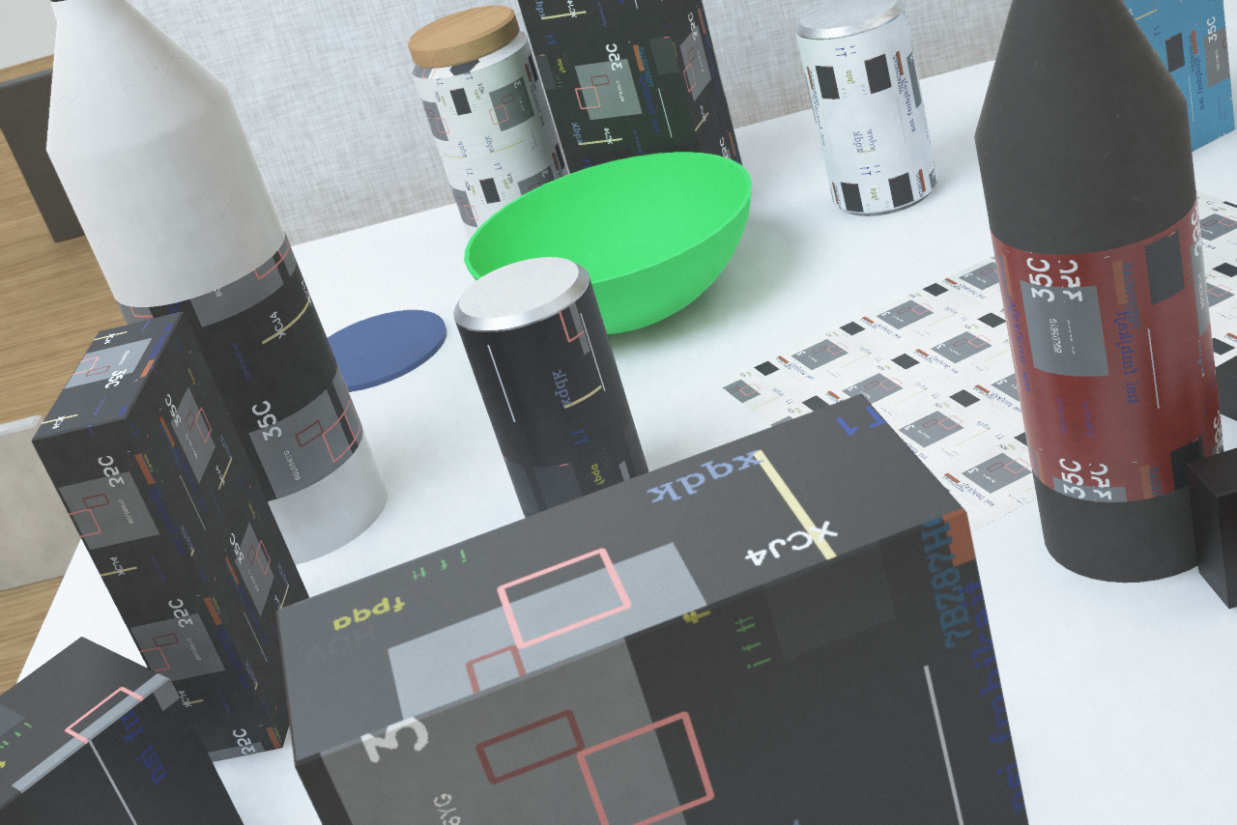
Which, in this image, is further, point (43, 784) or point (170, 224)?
point (170, 224)

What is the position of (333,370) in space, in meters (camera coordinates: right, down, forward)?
(-0.144, -0.021, 0.855)

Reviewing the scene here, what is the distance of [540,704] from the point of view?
1.226 ft

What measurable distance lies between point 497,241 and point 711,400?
0.217m

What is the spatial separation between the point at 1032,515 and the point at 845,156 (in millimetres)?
351

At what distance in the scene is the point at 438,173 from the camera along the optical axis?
130.0cm

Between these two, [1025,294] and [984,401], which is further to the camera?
[984,401]

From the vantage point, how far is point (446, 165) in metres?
1.133

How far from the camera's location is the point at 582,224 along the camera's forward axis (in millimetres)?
1074

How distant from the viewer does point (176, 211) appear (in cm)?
77.0

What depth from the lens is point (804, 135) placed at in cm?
118.1

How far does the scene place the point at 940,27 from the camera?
1.256 meters

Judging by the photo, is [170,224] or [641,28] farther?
[641,28]

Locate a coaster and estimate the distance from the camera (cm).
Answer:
(387, 347), 105.3 cm

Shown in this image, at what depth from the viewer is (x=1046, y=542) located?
2.328 ft

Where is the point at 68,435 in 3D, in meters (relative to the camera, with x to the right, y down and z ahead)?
(-0.214, 0.009, 0.656)

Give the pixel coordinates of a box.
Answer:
(177, 526)

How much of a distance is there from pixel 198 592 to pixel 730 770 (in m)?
0.358

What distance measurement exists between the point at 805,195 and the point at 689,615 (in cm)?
75.0
